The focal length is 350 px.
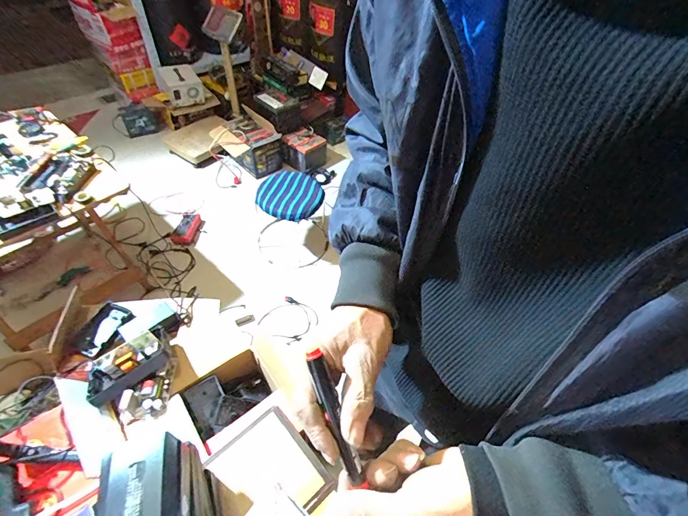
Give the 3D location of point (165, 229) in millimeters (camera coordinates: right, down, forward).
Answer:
(-864, -138, 1710)

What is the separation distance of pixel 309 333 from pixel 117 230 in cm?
105.1

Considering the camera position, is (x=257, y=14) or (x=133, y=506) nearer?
(x=133, y=506)

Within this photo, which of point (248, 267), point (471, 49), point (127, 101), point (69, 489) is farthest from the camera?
point (127, 101)

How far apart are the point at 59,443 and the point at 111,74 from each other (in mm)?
1971

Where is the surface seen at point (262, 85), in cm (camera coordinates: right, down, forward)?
(-54.0, -113.9, 233.2)

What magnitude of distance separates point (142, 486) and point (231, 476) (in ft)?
0.831

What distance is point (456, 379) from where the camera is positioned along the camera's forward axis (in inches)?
12.22

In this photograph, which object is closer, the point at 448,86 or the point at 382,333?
the point at 448,86

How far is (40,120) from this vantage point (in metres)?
1.204

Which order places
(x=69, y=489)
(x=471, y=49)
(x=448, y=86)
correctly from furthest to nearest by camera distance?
1. (x=69, y=489)
2. (x=448, y=86)
3. (x=471, y=49)

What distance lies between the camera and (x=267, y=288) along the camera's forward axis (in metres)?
1.565

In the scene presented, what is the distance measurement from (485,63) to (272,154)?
198.9 centimetres

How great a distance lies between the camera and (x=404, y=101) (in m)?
0.248

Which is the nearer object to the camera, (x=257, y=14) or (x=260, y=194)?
(x=260, y=194)

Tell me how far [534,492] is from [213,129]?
7.647ft

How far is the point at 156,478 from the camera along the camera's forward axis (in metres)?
0.368

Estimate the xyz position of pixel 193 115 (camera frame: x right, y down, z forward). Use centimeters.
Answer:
(-98.9, -93.8, 232.3)

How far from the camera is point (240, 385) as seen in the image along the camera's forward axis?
110.6 cm

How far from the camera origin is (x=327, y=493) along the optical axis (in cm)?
57.1

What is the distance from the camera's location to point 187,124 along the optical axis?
232.0cm

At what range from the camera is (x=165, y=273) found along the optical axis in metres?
1.533

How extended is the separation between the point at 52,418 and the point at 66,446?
81 mm
